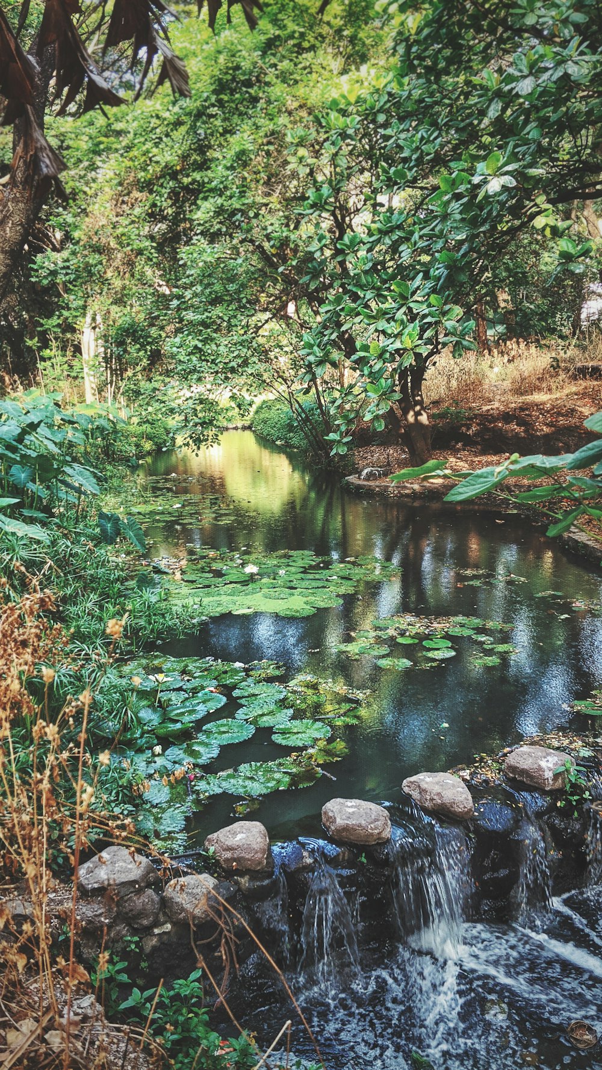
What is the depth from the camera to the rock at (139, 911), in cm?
228.3
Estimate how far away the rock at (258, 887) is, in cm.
248.2
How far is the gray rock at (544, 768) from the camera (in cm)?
304.5
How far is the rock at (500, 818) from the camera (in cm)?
286.1
